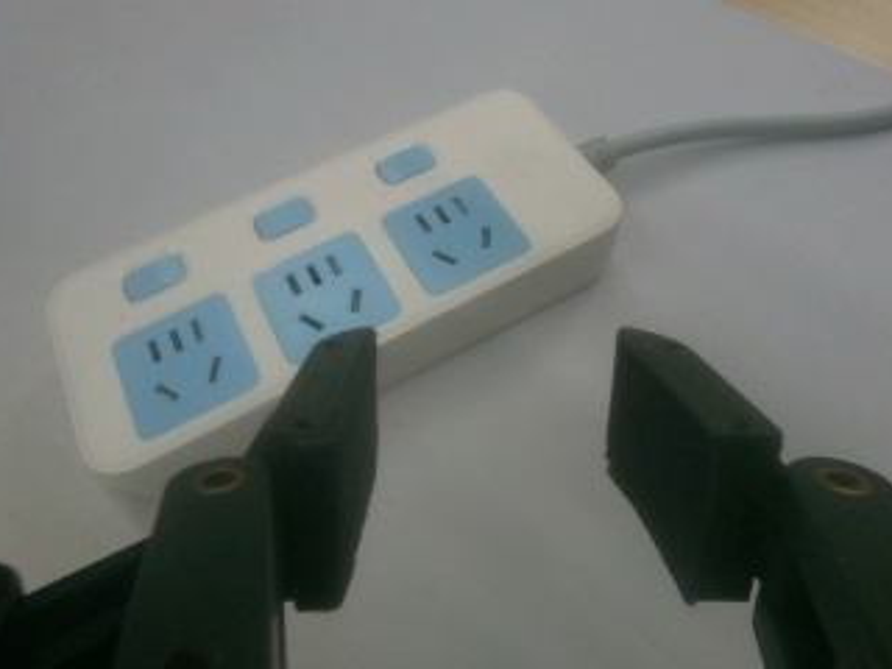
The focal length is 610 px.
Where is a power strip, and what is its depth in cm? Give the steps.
Position in the image: (444, 229)
Opposite edges: (71, 403), (586, 163)
Size in pixels = sqrt((586 - 71)^2 + (403 - 163)^2) = 568 px
Physical size: about 16.3 cm
Depth = focal length * physical size / size in pixels = 610 * 16.3 / 568 = 17.5 cm
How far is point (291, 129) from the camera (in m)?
0.24
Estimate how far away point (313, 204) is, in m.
0.18
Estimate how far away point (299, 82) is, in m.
0.26
